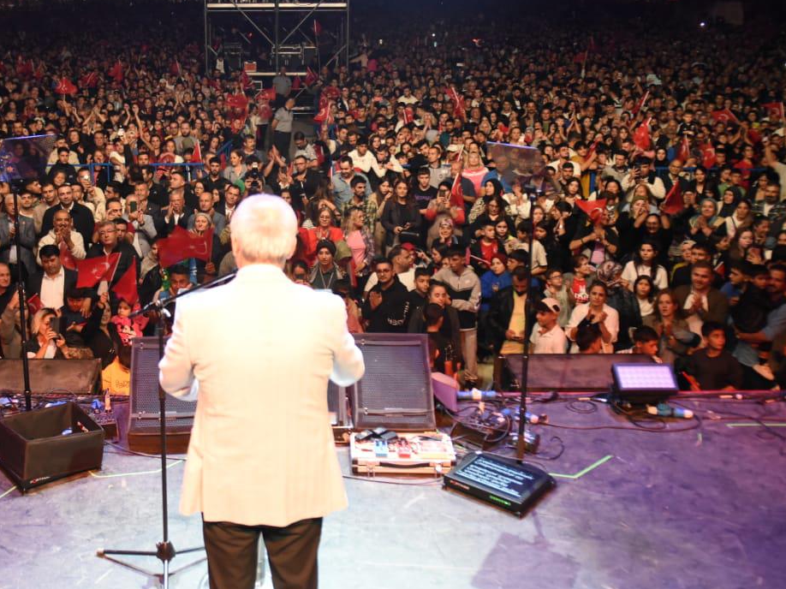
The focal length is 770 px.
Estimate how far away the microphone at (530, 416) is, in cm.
396.1
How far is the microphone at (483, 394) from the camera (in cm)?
415.2
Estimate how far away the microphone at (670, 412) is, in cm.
396.1
